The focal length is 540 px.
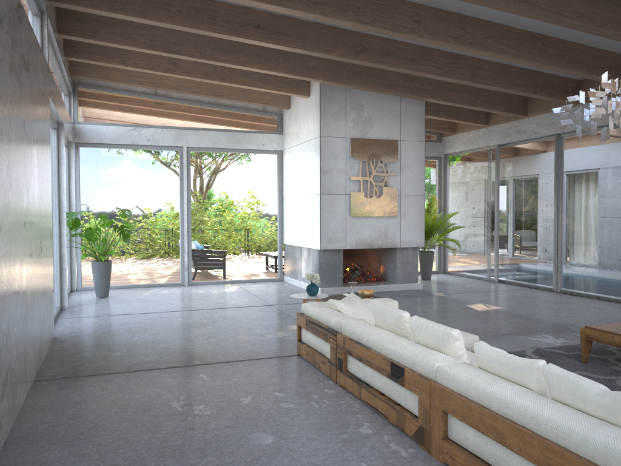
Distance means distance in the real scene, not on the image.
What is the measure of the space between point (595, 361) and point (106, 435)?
421 cm

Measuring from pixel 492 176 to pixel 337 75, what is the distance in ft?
13.8

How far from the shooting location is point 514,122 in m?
10.1

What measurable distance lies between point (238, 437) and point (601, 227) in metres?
7.39

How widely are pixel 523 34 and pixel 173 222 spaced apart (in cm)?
681

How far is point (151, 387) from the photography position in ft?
14.0

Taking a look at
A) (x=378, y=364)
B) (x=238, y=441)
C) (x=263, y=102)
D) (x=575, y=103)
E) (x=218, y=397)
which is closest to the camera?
(x=238, y=441)

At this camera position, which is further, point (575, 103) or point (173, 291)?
point (173, 291)

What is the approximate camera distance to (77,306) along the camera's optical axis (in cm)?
810

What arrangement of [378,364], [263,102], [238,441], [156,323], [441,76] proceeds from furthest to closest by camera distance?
[263,102]
[441,76]
[156,323]
[378,364]
[238,441]

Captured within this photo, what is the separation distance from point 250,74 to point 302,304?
17.2 ft

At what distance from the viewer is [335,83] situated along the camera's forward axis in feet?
27.9

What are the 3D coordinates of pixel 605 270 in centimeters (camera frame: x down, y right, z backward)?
(60, 464, -846)

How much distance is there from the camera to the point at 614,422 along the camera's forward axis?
7.08ft

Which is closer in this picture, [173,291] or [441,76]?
[441,76]

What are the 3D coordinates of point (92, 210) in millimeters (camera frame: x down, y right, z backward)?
(-416, -3992, -9847)

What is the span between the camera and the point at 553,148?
941 cm

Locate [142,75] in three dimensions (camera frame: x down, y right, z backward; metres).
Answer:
(-2.79, -2.98, -9.53)

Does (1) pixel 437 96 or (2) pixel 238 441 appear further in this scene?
(1) pixel 437 96

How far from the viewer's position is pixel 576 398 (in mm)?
2318

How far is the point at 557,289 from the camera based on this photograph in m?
9.40

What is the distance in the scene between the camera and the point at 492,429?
2.54m

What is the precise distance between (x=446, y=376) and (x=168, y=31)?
647 centimetres
